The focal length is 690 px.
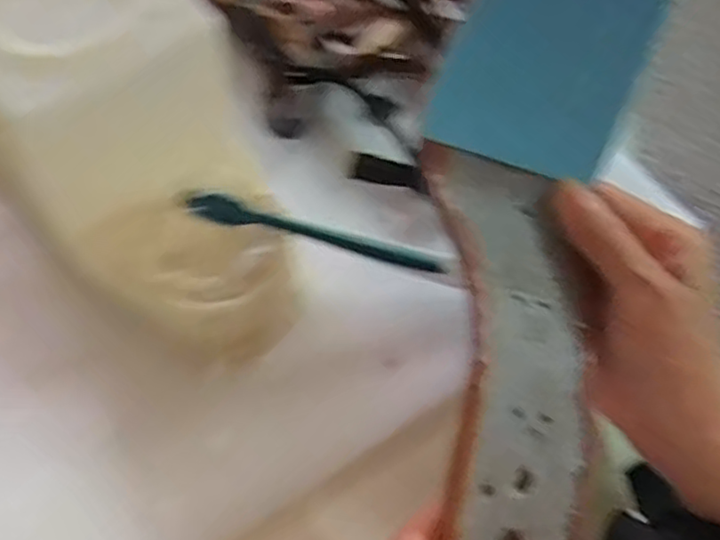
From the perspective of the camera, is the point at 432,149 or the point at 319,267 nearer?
the point at 432,149

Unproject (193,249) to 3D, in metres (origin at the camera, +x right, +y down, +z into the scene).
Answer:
(-0.079, -0.010, 0.321)

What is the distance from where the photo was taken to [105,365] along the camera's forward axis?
312mm

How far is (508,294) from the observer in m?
0.271

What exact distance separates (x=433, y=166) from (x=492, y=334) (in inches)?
2.77

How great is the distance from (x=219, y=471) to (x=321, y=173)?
16.6cm

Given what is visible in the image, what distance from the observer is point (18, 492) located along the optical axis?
0.286m

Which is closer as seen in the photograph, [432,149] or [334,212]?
[432,149]

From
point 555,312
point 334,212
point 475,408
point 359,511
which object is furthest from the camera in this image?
point 334,212

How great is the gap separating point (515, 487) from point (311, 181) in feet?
0.642

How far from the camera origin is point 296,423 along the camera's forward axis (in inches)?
12.45

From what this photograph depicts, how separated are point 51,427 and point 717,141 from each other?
1.378 metres

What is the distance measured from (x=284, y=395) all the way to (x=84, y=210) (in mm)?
123

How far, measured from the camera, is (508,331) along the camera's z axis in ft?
0.867

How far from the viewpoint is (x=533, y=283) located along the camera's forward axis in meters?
0.279

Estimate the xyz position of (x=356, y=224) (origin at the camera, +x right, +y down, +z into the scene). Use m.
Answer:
(-0.002, -0.025, 0.371)

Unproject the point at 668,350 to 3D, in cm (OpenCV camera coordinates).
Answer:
(11.7, 3.1, 27.1)

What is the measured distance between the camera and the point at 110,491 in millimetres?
293

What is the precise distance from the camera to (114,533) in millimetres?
286

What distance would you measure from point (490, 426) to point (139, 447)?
0.507 ft

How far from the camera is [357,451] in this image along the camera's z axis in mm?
315

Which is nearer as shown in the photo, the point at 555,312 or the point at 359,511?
the point at 555,312

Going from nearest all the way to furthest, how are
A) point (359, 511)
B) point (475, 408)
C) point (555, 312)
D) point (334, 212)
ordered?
1. point (475, 408)
2. point (555, 312)
3. point (359, 511)
4. point (334, 212)
